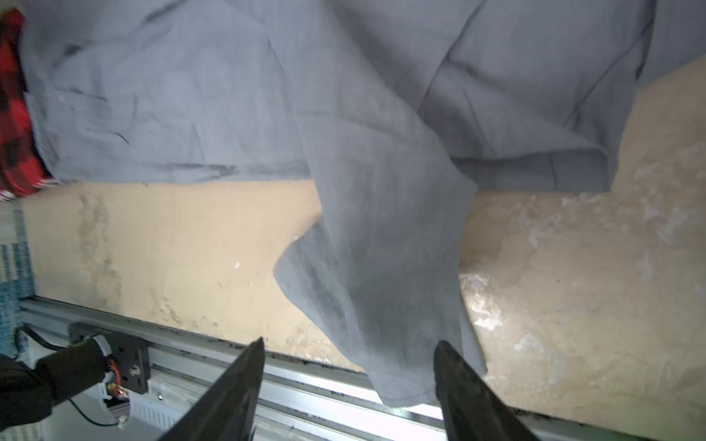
(1) How far does point (548,124) lie from the point of view of this shot in centimeters? Leave out the unit.
Solution: 13.3
(2) How far does point (237,410) lie from the point of view of this shot in centimeters? Leave out the unit.
Solution: 7.4
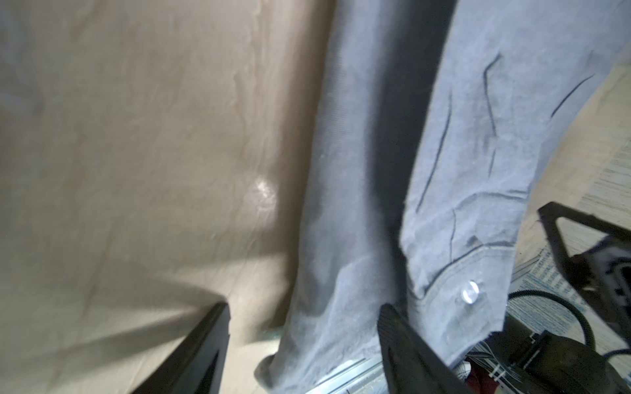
(3) How far does point (113,266) lie from the point of view of this shot in centimeters? Leave out the unit.
Solution: 6.8
(4) How far does point (540,60) lie from the point of view of this shot in centimeters? Leave out the unit.
Solution: 9.7
